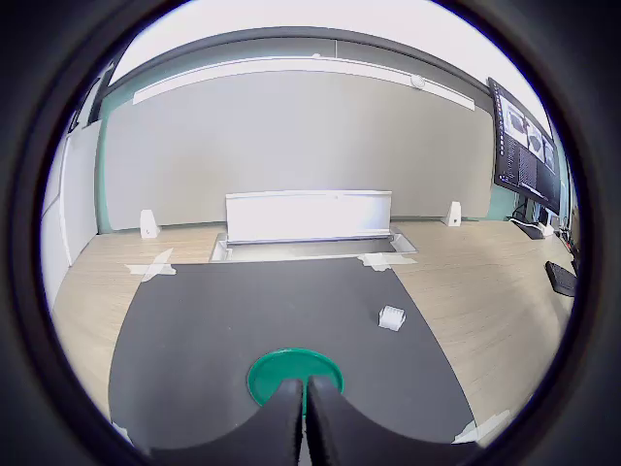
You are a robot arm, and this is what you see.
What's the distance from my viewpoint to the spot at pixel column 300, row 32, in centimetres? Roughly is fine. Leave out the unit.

34

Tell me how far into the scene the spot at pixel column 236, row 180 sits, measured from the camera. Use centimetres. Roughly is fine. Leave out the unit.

48

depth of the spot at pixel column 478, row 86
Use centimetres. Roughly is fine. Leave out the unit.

41

